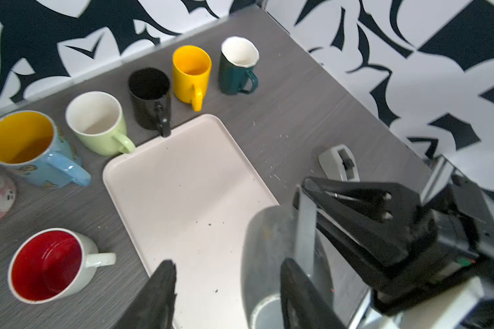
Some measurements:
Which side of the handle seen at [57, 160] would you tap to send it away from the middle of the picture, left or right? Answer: Right
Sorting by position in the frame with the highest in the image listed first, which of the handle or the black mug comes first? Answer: The black mug
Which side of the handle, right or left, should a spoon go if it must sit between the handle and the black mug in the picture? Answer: Right
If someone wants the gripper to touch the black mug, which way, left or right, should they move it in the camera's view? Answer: Left
